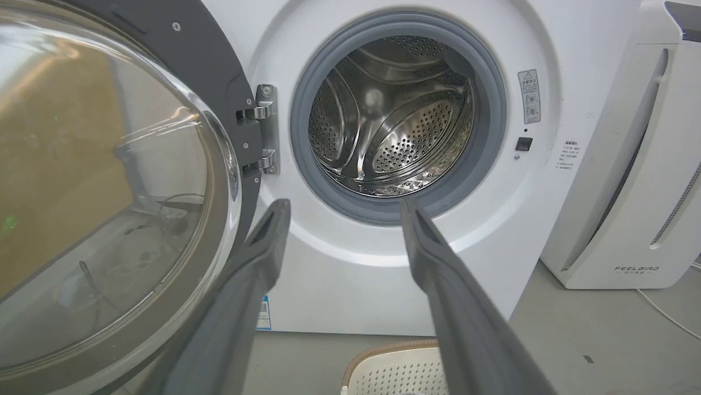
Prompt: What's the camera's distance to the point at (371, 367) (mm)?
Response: 472 mm

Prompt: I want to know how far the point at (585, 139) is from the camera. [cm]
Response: 41.7 cm

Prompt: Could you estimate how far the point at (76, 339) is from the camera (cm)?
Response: 26.4 cm

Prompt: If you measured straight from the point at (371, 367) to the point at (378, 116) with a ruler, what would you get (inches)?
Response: 23.9 in

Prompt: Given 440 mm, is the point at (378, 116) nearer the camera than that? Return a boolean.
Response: False

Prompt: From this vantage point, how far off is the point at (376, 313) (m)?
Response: 0.593 m

